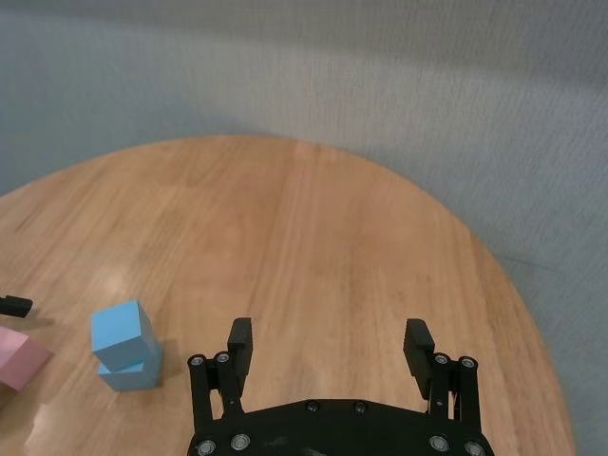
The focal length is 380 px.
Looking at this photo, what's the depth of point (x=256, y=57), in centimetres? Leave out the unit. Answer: 43.5
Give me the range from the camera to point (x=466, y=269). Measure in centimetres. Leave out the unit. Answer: 33.4
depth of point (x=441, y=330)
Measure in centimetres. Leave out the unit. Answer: 29.4
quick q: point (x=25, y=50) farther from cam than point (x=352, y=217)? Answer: Yes
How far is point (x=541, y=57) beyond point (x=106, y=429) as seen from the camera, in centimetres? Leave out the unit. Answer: 7.2
